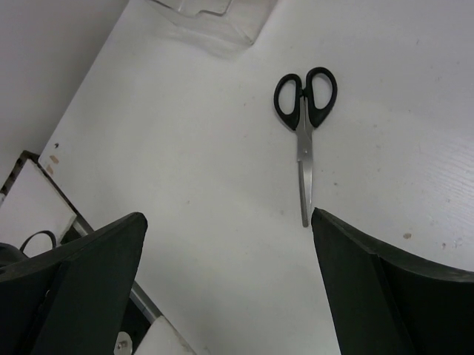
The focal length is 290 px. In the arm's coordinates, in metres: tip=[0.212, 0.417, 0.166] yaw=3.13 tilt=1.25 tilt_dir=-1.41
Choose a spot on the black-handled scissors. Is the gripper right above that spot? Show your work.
Black-handled scissors: pixel (306, 117)
Where the gripper would land: (304, 244)
Error right in the image ~ 0.016 m
Error up in the image ~ 0.121 m
Image right, in the arm's axes = (cos(yaw), sin(yaw)) = (cos(3.13), sin(3.13)) = (-1.000, 0.012)
Image up, in the arm's axes = (-sin(yaw), cos(yaw)) = (-0.012, -1.000)
Move = error right * image right + error up * image up = 0.016 * (-1.000, 0.012) + 0.121 * (-0.012, -1.000) = (-0.017, -0.121) m
Goal = tip + move = (0.212, 0.417) + (-0.017, -0.121) = (0.195, 0.296) m
Distance to move = sqrt((-0.017)**2 + (-0.121)**2) = 0.122 m
Lined up (within 0.02 m)? 0.122 >= 0.02, so no
